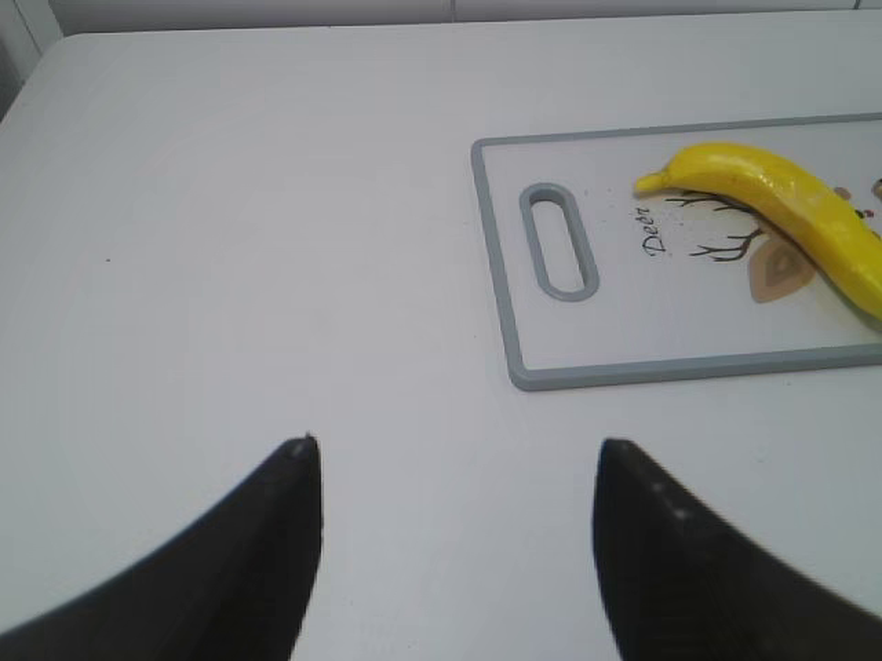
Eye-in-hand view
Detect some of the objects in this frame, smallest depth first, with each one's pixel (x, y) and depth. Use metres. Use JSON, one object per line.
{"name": "white cutting board", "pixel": [675, 298], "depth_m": 0.429}
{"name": "yellow banana", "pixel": [788, 196], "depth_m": 0.443}

